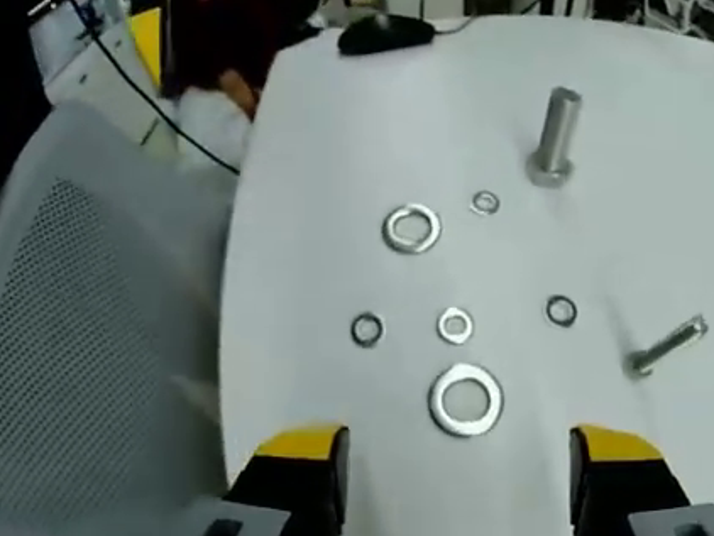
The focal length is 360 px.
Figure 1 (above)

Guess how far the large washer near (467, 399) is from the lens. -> I'd estimate 15.7 centimeters.
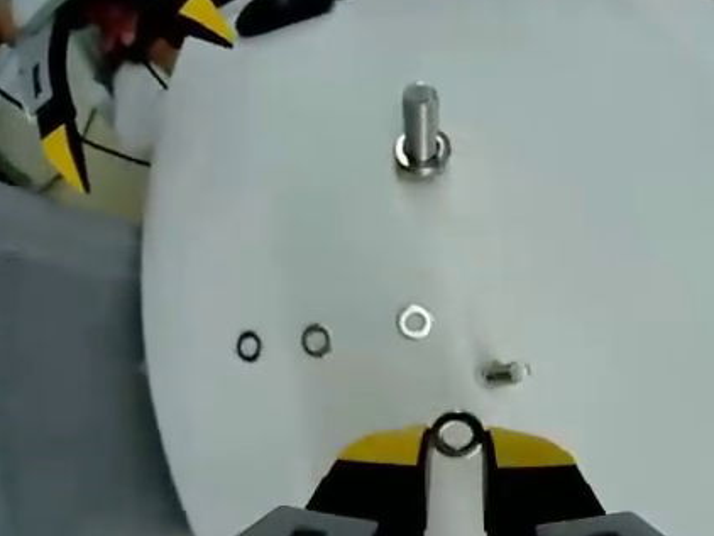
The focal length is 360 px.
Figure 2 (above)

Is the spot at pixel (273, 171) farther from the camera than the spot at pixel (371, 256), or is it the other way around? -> The spot at pixel (273, 171).
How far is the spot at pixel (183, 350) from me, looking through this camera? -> That's 22.6 centimeters.
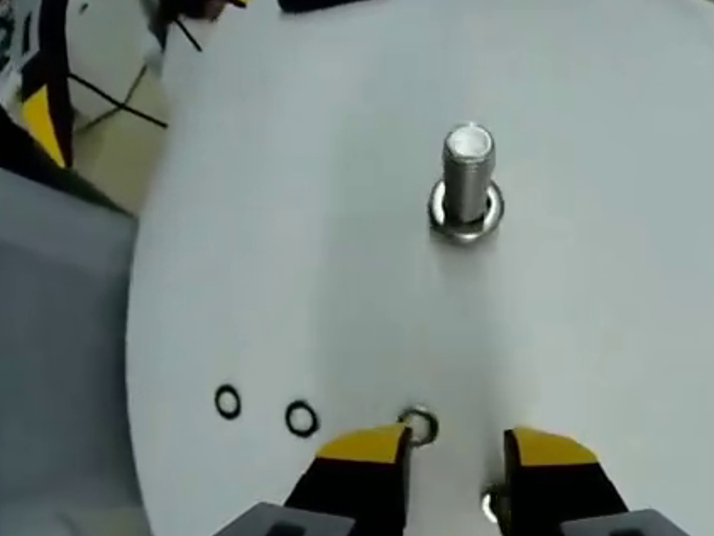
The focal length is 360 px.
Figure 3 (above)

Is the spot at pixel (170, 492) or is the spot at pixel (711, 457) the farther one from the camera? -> My answer is the spot at pixel (170, 492).
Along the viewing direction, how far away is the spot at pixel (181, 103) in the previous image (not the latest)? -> 31.4 centimeters or so.
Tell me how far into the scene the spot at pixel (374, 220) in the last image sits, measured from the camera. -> Somewhere near 19.1 centimeters.
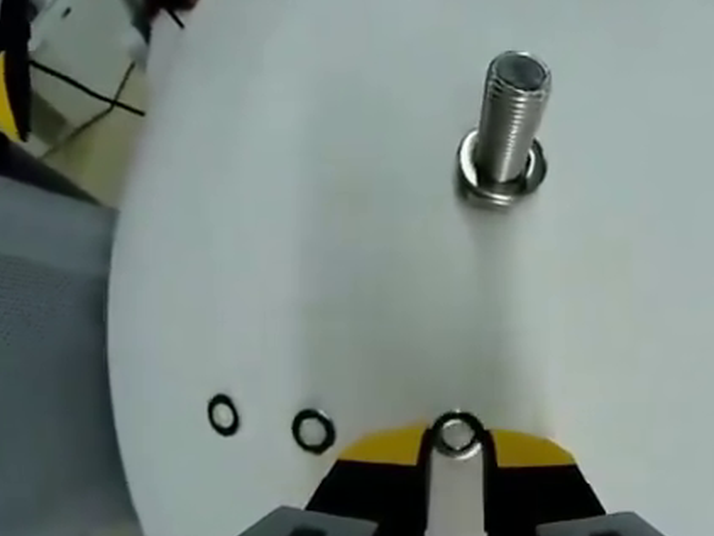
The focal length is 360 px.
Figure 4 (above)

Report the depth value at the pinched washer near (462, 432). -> I'd estimate 12.2 centimeters.
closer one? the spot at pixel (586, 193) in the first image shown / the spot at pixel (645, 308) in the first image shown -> Looks like the spot at pixel (645, 308) in the first image shown.
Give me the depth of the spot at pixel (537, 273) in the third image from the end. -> Around 19.5 centimeters.
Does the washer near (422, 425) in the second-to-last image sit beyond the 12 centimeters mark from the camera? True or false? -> true
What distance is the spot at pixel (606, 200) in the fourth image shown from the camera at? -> I'd say 13.0 centimeters.
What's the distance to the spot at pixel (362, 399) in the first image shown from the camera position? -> Around 17.0 centimeters.
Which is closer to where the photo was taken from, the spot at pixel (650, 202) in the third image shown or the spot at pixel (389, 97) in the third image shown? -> Should be the spot at pixel (650, 202) in the third image shown.
